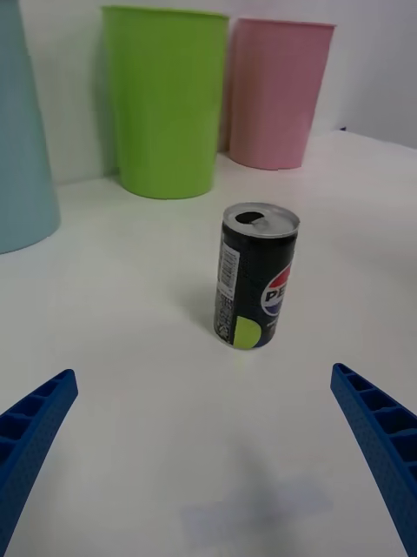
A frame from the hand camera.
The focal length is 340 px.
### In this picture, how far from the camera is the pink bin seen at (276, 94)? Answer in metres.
That's 0.559 meters.

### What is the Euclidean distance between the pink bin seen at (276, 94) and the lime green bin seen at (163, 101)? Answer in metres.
Straight line: 0.234 meters.

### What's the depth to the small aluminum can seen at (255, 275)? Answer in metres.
It's roughly 0.229 meters from the lens.

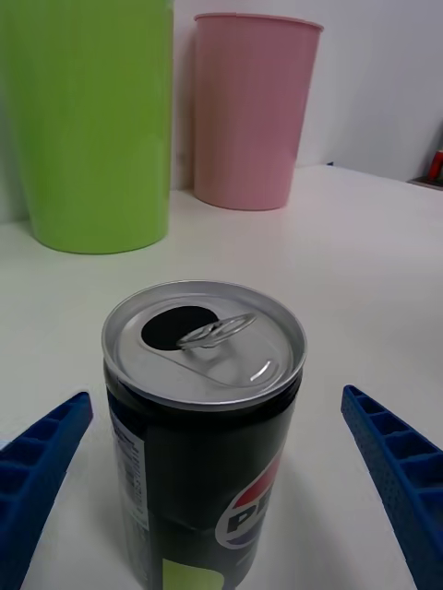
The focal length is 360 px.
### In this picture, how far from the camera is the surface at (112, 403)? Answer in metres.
That's 0.089 meters.

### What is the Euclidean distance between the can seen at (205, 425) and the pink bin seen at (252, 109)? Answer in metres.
Straight line: 0.454 meters.

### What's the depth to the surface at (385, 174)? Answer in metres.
It's roughly 1.056 meters from the lens.

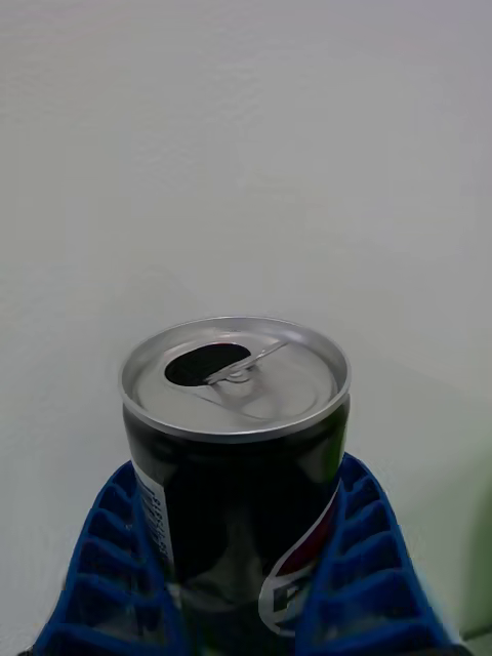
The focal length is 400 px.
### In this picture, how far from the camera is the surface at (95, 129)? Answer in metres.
That's 0.151 meters.

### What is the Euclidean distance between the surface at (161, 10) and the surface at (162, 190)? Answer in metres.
Straight line: 0.060 meters.

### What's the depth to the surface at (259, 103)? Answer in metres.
It's roughly 0.158 meters from the lens.

